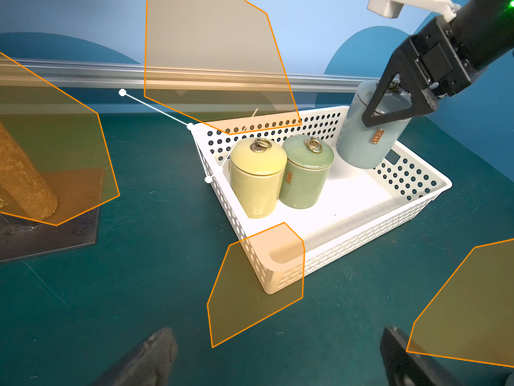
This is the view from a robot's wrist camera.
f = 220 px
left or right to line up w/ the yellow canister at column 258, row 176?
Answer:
Left.
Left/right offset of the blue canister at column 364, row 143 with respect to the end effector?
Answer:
Right by 118 mm.
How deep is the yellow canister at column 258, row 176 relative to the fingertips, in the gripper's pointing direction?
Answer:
Roughly 197 mm.
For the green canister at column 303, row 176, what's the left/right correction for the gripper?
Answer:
Right by 35 mm.
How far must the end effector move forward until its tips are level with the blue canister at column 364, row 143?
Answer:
Roughly 238 mm.
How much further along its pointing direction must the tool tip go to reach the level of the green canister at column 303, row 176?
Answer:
Roughly 229 mm.
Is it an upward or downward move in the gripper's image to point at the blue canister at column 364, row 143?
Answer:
Up.
